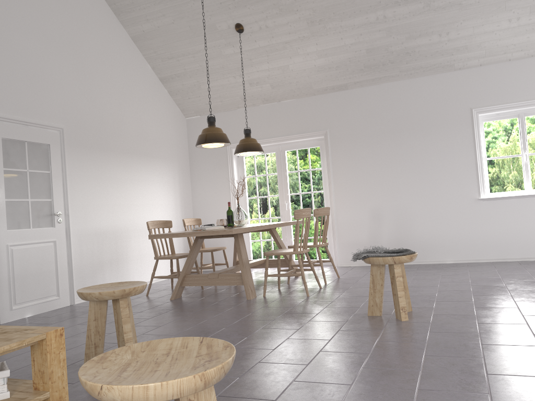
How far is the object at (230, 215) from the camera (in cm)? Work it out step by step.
Endpoints: (228, 201), (230, 226)
Physical span ~ 29.8 cm
Apparent span = sqrt((230 - 228)**2 + (226 - 201)**2) = 25 px
Focal length ~ 460 px
Distance from the camera = focal length * physical span / apparent span = 460 * 29.8 / 25 = 548.3 cm
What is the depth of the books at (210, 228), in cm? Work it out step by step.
Endpoints: (193, 228), (225, 228)
Physical span ~ 34.7 cm
Apparent span = 225 - 193 = 32 px
Distance from the camera = focal length * physical span / apparent span = 460 * 34.7 / 32 = 498.8 cm
